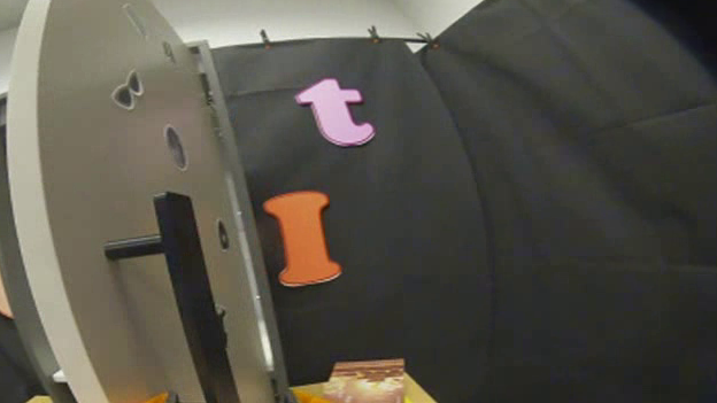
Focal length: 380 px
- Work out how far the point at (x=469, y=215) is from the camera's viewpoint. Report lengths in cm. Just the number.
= 106.9
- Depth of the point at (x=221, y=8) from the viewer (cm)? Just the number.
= 159.0
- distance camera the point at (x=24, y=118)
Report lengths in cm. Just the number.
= 8.6
